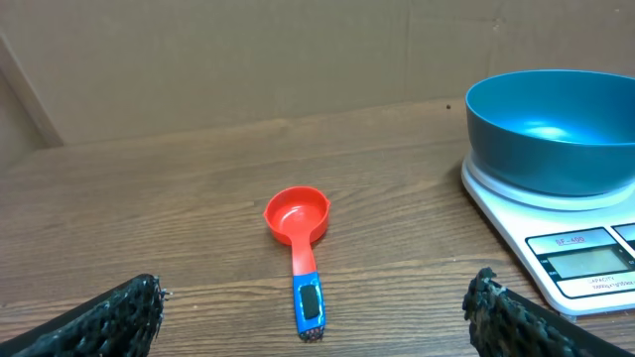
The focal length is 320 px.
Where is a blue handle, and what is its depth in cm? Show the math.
Pixel: (308, 286)
Opposite edges: (294, 308), (324, 304)
Size in the image = √((324 - 294)² + (308 - 304)²) = 30 px
Physical size ≈ 2.3 cm
Depth = focal length × physical size / size in the image = 320 × 2.3 / 30 = 24.5 cm
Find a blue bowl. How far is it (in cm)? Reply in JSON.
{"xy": [552, 115], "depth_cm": 35.7}
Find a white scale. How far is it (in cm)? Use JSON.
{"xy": [568, 233], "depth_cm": 26.5}
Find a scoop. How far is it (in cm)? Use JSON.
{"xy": [296, 212], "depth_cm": 34.0}
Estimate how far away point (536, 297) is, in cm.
24.5
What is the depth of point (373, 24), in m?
0.52
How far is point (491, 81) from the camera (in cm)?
35.0
